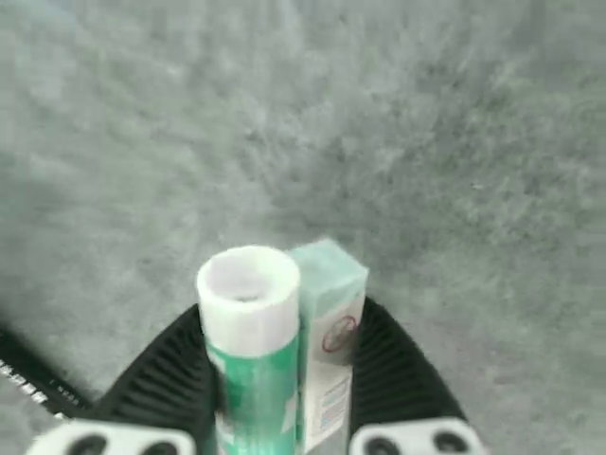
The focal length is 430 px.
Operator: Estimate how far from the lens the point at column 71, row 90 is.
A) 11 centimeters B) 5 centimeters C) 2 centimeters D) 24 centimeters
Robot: A)
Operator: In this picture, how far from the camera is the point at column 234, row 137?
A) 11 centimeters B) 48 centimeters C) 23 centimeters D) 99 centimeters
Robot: A)
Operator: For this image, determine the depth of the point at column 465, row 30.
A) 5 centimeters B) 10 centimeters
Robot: B)
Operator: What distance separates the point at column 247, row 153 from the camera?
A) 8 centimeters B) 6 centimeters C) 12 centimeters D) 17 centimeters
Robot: C)
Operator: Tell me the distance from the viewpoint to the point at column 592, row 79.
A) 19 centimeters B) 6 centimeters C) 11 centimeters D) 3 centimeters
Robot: C)
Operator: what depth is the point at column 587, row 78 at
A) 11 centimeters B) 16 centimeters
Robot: A)
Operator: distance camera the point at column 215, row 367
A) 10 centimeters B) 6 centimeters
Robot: A)
